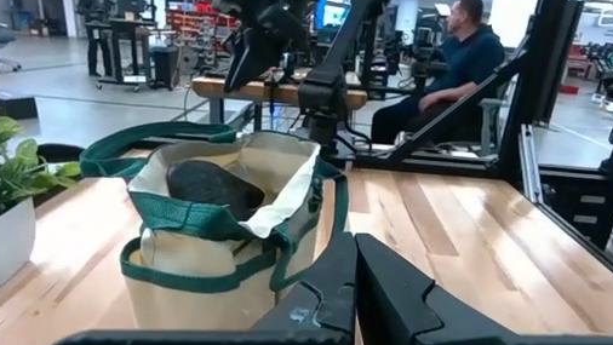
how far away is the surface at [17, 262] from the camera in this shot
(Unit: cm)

38.7 cm

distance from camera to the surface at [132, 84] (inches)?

172.8 in

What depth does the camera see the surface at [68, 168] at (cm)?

42.5 cm

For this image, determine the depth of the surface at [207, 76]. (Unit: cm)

164.5 cm

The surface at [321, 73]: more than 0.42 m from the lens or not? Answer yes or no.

yes

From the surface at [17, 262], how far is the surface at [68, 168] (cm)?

10.3 cm

